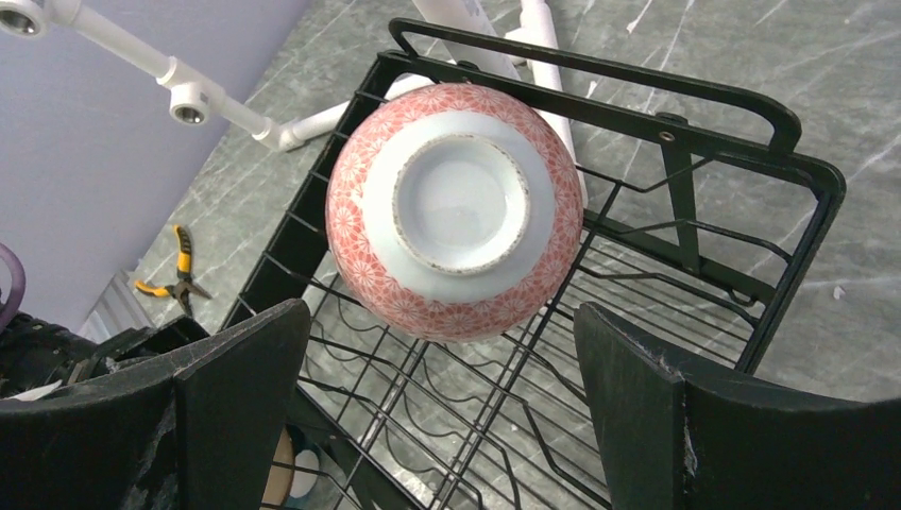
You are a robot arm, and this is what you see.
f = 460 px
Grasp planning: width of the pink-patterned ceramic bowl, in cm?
The pink-patterned ceramic bowl: about 10.0 cm.
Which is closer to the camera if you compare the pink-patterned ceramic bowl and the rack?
The pink-patterned ceramic bowl is closest.
